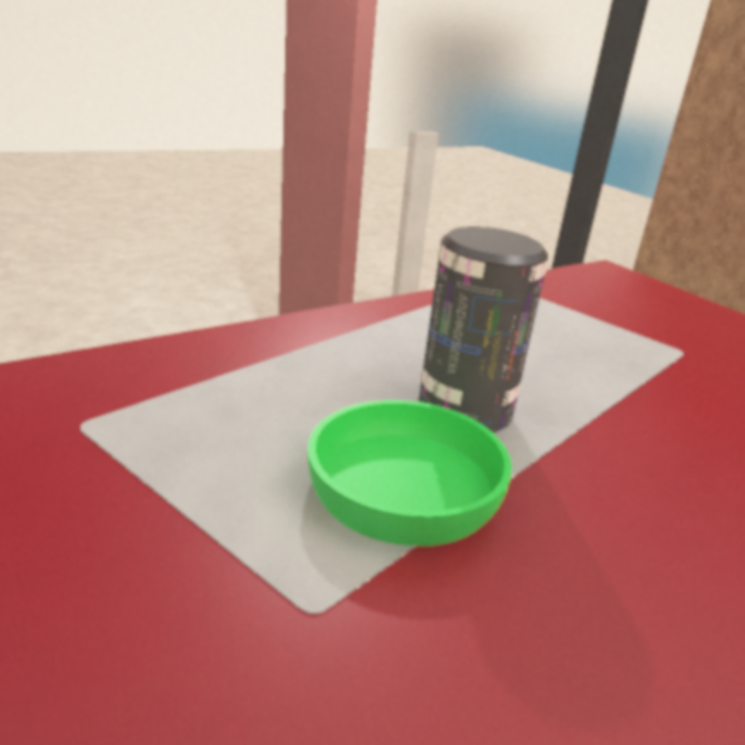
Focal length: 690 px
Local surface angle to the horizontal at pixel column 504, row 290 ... 90°
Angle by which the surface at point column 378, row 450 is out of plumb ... 90°
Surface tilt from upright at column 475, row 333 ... 0°
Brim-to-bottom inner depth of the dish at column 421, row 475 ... 21 millimetres
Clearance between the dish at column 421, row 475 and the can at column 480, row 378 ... 10 millimetres
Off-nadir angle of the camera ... 63°
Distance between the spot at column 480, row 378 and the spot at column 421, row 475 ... 73 millimetres
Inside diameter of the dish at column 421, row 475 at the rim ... 105 millimetres
